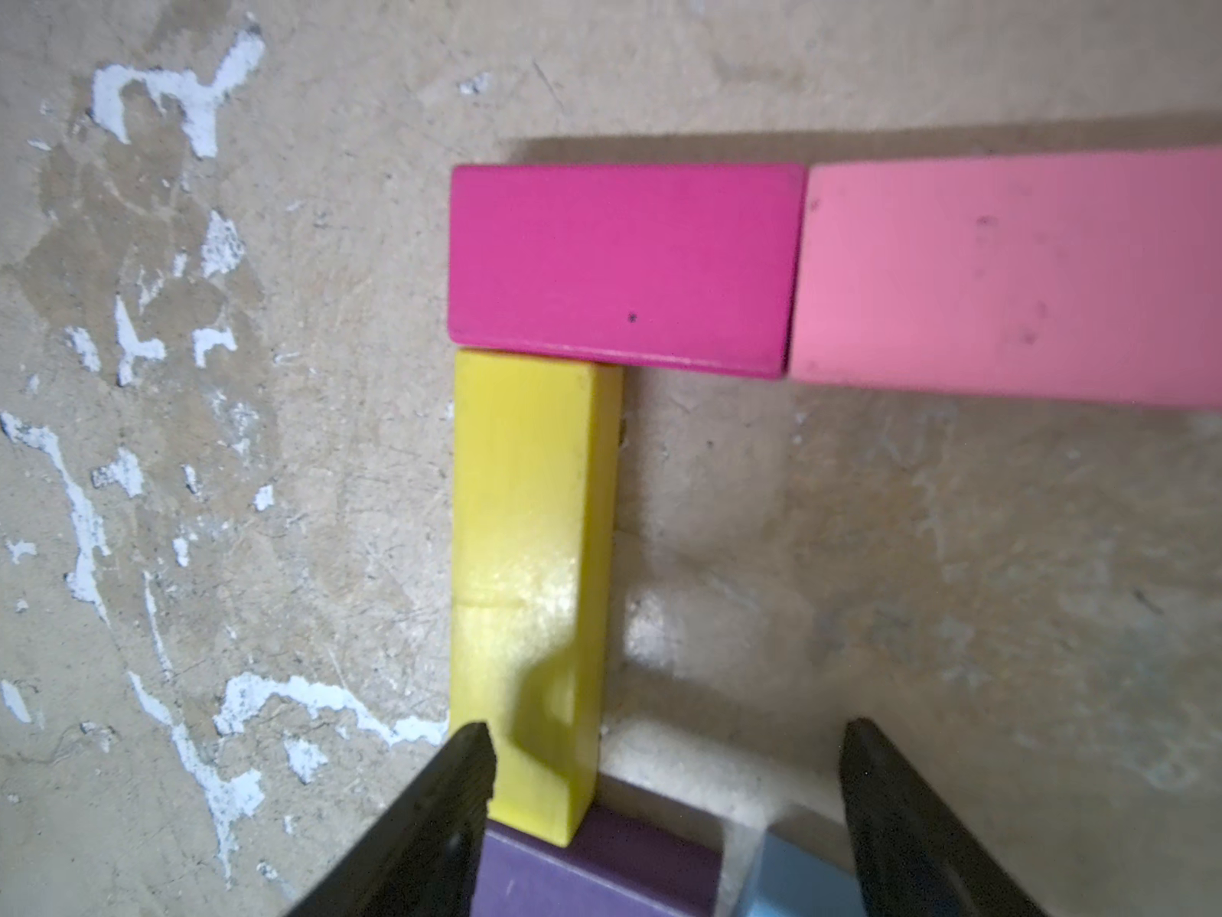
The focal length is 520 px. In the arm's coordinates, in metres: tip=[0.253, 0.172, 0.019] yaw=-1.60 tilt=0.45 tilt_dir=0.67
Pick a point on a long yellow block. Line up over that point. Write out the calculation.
Long yellow block: at (525, 572)
Where the gripper would land: (681, 713)
Offset right in the picture ~ -0.026 m
Offset up in the picture ~ 0.030 m
Picture right, in the arm's axes = (cos(yaw), sin(yaw)) = (cos(-1.60), sin(-1.60)) = (-0.029, -1.000)
Picture up, in the arm's axes = (-sin(yaw), cos(yaw)) = (1.000, -0.029)
Move = offset right * picture right + offset up * picture up = -0.026 * (-0.029, -1.000) + 0.030 * (1.000, -0.029) = (0.031, 0.025) m
Target = tip + move = (0.253, 0.172) + (0.031, 0.025) = (0.284, 0.197) m
Length of the move = sqrt(0.031**2 + 0.025**2) = 0.040 m
Lined up before the move (within 0.02 m)? 0.040 >= 0.02, so no
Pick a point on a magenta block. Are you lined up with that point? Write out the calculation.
Magenta block: at (620, 265)
Where the gripper would land: (681, 713)
Offset right in the picture ~ -0.005 m
Offset up in the picture ~ 0.080 m
Picture right, in the arm's axes = (cos(yaw), sin(yaw)) = (cos(-1.60), sin(-1.60)) = (-0.029, -1.000)
Picture up, in the arm's axes = (-sin(yaw), cos(yaw)) = (1.000, -0.029)
Move = offset right * picture right + offset up * picture up = -0.005 * (-0.029, -1.000) + 0.080 * (1.000, -0.029) = (0.080, 0.003) m
Target = tip + move = (0.253, 0.172) + (0.080, 0.003) = (0.333, 0.175) m
Length of the move = sqrt(0.080**2 + 0.003**2) = 0.080 m
Lined up (within 0.02 m)? 0.080 >= 0.02, so no
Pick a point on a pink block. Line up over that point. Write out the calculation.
Pink block: at (1068, 273)
Where the gripper would land: (681, 713)
Offset right in the picture ~ 0.055 m
Offset up in the picture ~ 0.076 m
Picture right, in the arm's axes = (cos(yaw), sin(yaw)) = (cos(-1.60), sin(-1.60)) = (-0.029, -1.000)
Picture up, in the arm's axes = (-sin(yaw), cos(yaw)) = (1.000, -0.029)
Move = offset right * picture right + offset up * picture up = 0.055 * (-0.029, -1.000) + 0.076 * (1.000, -0.029) = (0.074, -0.057) m
Target = tip + move = (0.253, 0.172) + (0.074, -0.057) = (0.327, 0.115) m
Length of the move = sqrt(0.074**2 + (-0.057)**2) = 0.093 m
Lined up before the move (within 0.02 m)? 0.093 >= 0.02, so no
